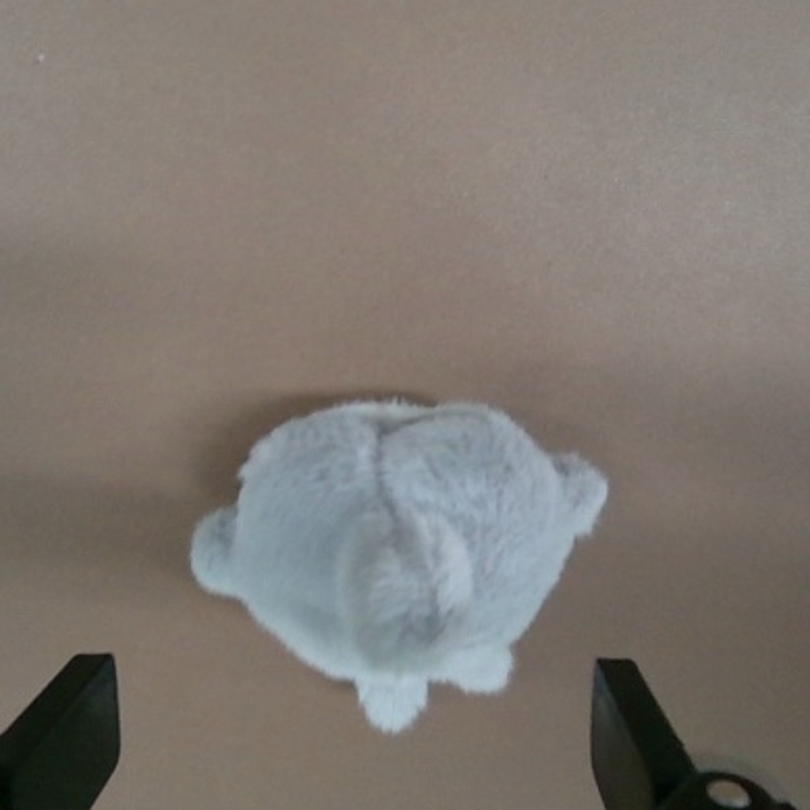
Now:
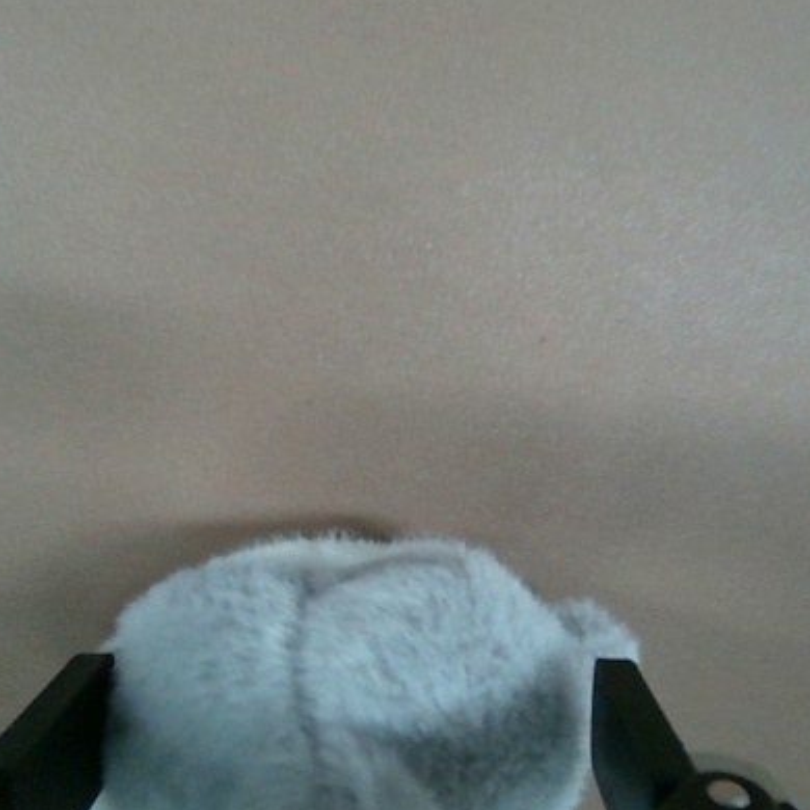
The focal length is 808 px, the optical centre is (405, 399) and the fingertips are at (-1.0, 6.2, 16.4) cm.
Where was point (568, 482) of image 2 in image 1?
[565, 370]
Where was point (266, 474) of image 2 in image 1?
[346, 358]
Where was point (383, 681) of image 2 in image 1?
[433, 479]
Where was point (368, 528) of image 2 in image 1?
[419, 396]
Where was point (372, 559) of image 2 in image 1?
[424, 414]
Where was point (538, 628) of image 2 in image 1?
[536, 461]
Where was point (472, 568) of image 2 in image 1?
[492, 419]
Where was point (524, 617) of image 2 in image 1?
[526, 452]
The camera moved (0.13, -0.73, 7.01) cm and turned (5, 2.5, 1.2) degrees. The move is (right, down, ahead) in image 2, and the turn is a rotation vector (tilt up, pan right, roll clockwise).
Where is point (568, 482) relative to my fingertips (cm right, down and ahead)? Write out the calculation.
In image 1: (565, 370)
Lens distortion: small
Corrected for the turn = (565, 370) rotated by (-5, -2.5, -1.2) degrees = (529, 438)
Parallax in y = 438 − 482 = -44 px
Pixels from centre = 438 − 399 = 39 px
Depth = (focal length × move down − pixels from centre × move ahead) / parallax = (808 × (-0.73) − 39 × 7.01) / (-44) = (-589.84 − 273.39) / (-44) = -863.23 / (-44) = 19.6 cm
Right of the camera = (x − centre x) × depth / focal length = (568 − 405) × 19.6 / 808 = 4.0 cm
Down from the camera = (y − centre y) × depth / focal length = (482 − 399) × 19.6 / 808 = 2.0 cm
From the fingertips = (right, down, depth) − fingertips = (4.0, 2.0, 19.6) − (-1.0, 6.2, 16.4) = (5.0, -4.2, 3.2) cm
Is that point where the fingertips would close? no
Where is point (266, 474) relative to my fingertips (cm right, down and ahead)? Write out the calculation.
In image 1: (346, 358)
Lens distortion: small
Corrected for the turn = (346, 358) rotated by (-5, -2.5, -1.2) degrees = (310, 430)
Parallax in x = 310 − 266 = 44 px
Pixels from centre = 310 − 405 = -95 px
Depth = (focal length × move right − pixels from centre × move ahead) / parallax = (808 × 0.13 − (-95) × 7.01) / 44 = (105.04 − (-665.95)) / 44 = 770.99 / 44 = 17.5 cm
Right of the camera = (x − centre x) × depth / focal length = (266 − 405) × 17.5 / 808 = -3.0 cm
Down from the camera = (y − centre y) × depth / focal length = (474 − 399) × 17.5 / 808 = 1.6 cm
From the fingertips = (right, down, depth) − fingertips = (-3.0, 1.6, 17.5) − (-1.0, 6.2, 16.4) = (-2.0, -4.6, 1.1) cm
Is that point where the fingertips would close? no
